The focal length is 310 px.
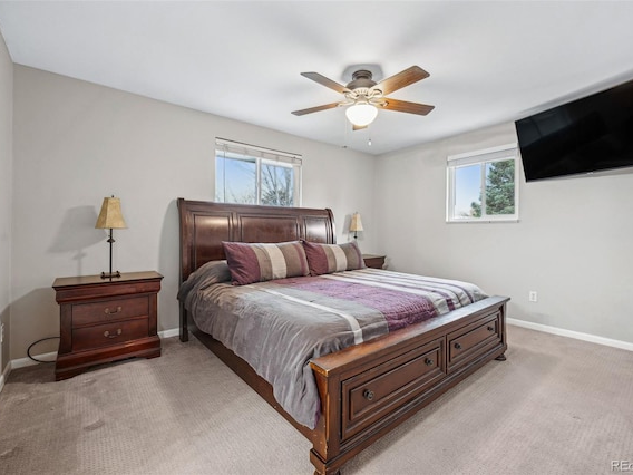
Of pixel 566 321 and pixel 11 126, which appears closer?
pixel 11 126

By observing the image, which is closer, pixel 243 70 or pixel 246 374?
pixel 246 374

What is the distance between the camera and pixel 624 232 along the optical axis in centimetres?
289

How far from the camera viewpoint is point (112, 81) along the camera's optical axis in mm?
2900

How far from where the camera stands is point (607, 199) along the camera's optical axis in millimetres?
2982

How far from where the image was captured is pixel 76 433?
176 cm

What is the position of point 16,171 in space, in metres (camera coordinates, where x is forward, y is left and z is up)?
(2.61, 2.47, 0.55)

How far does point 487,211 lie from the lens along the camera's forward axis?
3.97 metres

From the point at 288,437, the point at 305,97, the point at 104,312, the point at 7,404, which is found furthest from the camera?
the point at 305,97

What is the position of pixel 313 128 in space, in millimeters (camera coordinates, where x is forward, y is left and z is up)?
(4058, 31, 1436)

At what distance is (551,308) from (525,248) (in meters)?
0.72

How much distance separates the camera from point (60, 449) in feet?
5.34

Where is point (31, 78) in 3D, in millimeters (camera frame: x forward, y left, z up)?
(2677, 2402, 1343)

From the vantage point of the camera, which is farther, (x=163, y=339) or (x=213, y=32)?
(x=163, y=339)

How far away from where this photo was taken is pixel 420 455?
5.12ft

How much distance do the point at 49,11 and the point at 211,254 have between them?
7.40ft

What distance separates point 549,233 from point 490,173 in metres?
1.03

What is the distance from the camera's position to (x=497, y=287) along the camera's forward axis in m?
3.81

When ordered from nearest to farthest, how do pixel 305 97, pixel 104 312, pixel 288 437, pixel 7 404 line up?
pixel 288 437 < pixel 7 404 < pixel 104 312 < pixel 305 97

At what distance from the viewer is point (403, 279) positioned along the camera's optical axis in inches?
119

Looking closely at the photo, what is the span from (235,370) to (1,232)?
1.99 m

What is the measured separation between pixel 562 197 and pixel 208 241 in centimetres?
392

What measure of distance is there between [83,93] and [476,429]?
13.4 feet
